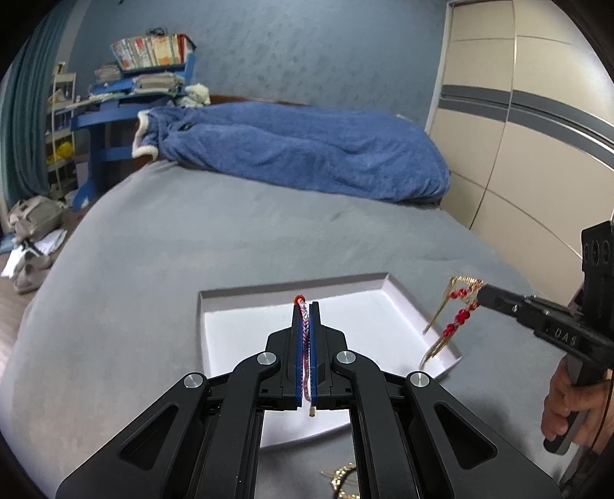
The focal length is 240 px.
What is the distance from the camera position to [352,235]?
55.9 cm

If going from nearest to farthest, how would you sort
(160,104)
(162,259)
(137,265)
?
(137,265)
(162,259)
(160,104)

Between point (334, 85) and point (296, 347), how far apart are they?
5.979ft

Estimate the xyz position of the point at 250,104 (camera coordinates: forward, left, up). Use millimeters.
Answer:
(980, 282, 736)

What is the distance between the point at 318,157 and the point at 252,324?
0.765 meters

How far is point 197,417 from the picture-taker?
5.1 centimetres

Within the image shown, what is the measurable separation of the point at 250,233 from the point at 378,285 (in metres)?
0.272

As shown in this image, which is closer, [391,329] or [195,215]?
[391,329]

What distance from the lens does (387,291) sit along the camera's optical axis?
0.373 m

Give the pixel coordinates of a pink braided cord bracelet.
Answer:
[304, 338]

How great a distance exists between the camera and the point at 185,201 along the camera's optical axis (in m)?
0.548

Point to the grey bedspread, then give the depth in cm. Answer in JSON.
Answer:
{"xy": [154, 250], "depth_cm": 35.3}

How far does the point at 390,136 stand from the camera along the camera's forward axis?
37.47 inches

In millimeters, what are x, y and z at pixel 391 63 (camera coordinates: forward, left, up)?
(1317, -657, 1481)

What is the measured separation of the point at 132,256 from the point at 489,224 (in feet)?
5.608

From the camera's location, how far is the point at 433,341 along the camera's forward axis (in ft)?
0.927

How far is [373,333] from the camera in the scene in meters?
0.299

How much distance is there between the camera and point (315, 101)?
1.449 metres

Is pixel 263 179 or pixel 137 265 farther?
pixel 263 179
